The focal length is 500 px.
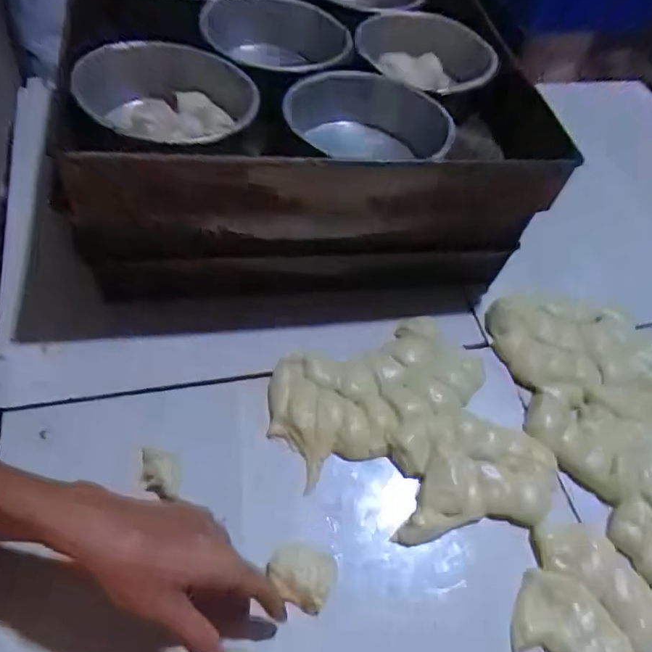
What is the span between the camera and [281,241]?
1.647ft

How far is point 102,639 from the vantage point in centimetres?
34.8

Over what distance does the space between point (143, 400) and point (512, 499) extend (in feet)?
1.158

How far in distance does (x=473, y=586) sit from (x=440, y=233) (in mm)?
331

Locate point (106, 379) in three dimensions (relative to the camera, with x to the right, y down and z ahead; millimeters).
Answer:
(-209, 53, 475)

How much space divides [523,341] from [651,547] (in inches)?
9.16

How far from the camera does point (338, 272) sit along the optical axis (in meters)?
0.549

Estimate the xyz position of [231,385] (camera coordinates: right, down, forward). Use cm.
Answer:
(-9.2, 6.0, 48.7)

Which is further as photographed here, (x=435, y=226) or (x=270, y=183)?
(x=435, y=226)

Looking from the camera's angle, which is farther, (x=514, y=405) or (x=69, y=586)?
(x=514, y=405)

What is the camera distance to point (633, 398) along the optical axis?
0.522m

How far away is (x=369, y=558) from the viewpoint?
40.8 cm

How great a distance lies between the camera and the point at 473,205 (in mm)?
491

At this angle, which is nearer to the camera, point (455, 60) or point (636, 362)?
point (636, 362)

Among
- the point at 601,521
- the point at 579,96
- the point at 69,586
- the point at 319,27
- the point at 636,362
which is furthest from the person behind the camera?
the point at 579,96

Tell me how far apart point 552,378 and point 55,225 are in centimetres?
50.4

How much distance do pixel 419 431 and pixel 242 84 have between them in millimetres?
366

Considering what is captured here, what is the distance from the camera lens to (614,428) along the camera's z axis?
1.621 ft

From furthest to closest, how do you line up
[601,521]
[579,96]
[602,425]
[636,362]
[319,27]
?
[579,96] > [319,27] > [636,362] > [602,425] > [601,521]

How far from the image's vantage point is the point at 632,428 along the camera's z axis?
48.5cm

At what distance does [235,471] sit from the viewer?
0.459m

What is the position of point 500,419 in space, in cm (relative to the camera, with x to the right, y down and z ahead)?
(18.0, 9.8, 51.2)

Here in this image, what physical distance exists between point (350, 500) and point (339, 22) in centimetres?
50.5
